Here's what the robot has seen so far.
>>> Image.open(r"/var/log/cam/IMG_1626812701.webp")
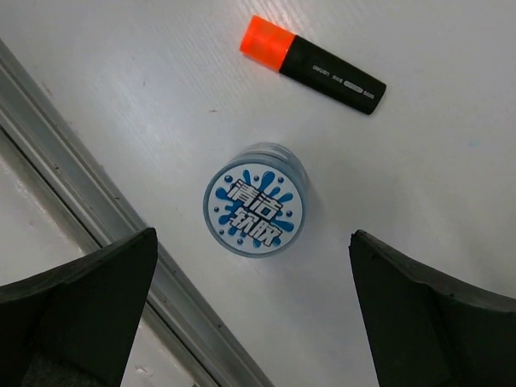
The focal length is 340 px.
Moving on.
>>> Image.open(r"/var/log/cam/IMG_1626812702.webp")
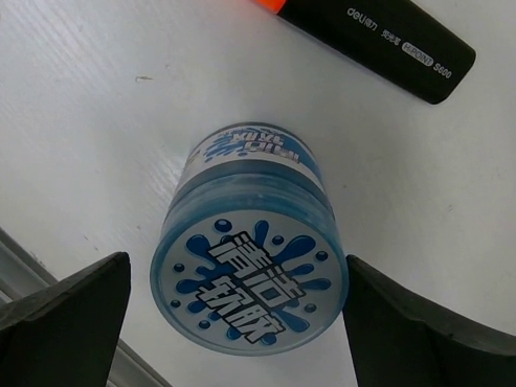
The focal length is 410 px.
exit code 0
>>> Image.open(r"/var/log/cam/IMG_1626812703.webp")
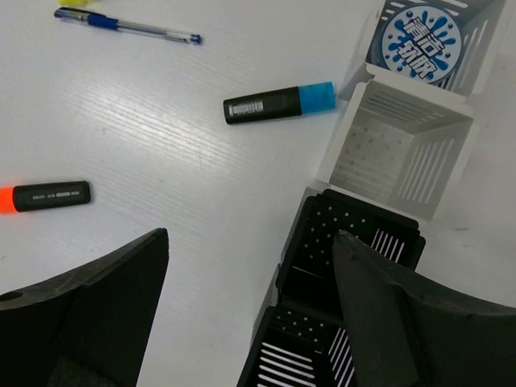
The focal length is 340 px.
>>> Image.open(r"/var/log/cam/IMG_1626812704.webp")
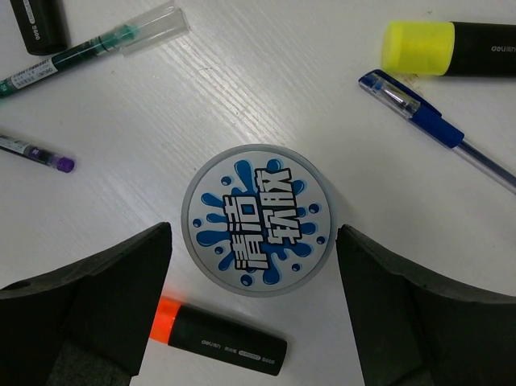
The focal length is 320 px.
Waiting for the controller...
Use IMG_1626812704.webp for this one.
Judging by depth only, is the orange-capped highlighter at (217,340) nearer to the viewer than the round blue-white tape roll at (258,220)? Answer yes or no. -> no
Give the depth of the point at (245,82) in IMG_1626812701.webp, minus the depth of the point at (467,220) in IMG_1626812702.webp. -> 5.2 centimetres
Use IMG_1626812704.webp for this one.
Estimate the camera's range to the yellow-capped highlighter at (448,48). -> roughly 16.2 centimetres
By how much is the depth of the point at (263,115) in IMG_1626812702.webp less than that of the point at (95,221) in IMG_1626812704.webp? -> 3.3 centimetres
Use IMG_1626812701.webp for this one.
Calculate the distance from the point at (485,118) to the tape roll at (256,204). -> roughly 17.8 centimetres
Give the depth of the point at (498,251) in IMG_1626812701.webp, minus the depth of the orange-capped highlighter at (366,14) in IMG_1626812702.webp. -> 11.5 centimetres
